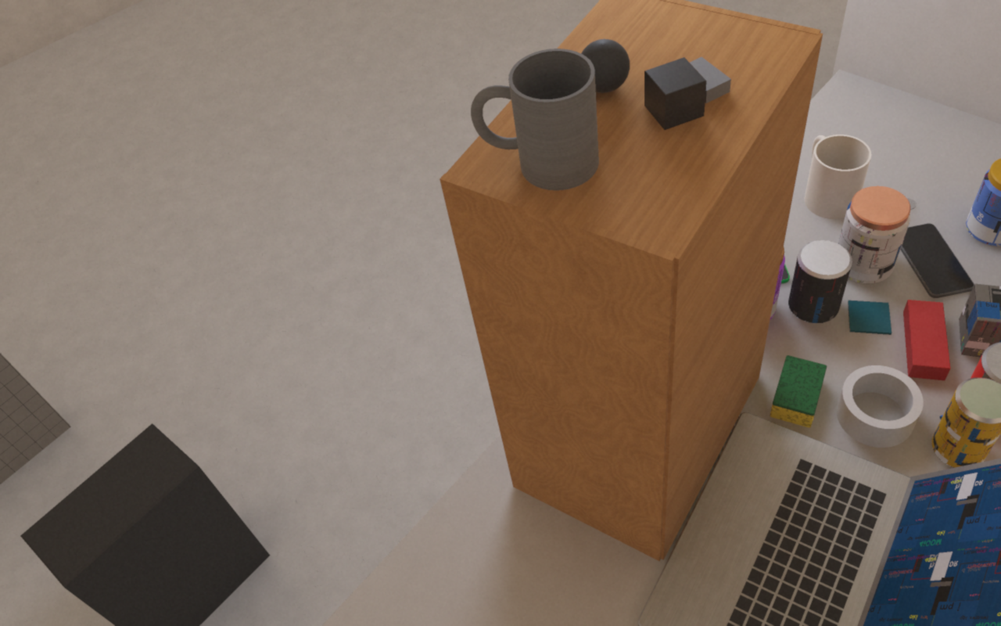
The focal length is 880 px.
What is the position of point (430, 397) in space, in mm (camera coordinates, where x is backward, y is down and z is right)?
(-2385, 228, -190)

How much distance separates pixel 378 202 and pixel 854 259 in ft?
6.092

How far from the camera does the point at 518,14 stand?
3.476m

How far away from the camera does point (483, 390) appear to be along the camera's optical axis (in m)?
2.376

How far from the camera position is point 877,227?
125.1 centimetres

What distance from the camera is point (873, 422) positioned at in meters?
1.144

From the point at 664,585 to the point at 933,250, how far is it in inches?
27.36

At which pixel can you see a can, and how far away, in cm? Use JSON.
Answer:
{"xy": [969, 423], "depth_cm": 106.4}

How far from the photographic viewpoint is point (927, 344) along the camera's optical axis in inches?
48.37

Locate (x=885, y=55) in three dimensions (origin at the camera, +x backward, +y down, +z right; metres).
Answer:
(-1.585, -0.464, 0.695)

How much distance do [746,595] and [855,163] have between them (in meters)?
0.743

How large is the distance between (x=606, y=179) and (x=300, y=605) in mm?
1644

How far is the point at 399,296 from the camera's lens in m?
2.627

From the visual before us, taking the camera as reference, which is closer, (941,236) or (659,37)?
(659,37)

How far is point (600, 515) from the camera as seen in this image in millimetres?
1109

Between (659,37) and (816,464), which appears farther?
(816,464)

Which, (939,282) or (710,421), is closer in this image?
(710,421)

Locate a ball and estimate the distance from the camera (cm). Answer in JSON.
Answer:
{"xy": [608, 64], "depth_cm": 77.3}

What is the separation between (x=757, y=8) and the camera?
3.306m
